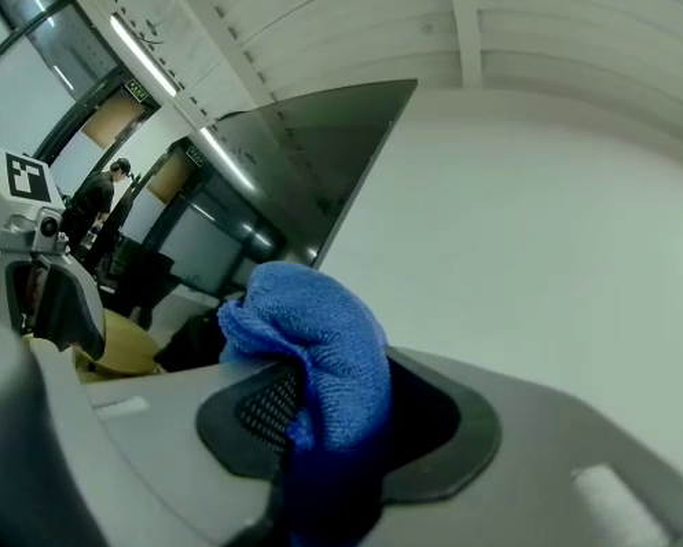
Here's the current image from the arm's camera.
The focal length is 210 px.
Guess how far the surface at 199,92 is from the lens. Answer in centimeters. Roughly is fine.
Approx. 185 cm
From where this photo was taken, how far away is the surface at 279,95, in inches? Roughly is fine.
Approx. 62 in
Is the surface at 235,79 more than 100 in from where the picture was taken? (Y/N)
N
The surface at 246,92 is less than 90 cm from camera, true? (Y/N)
N
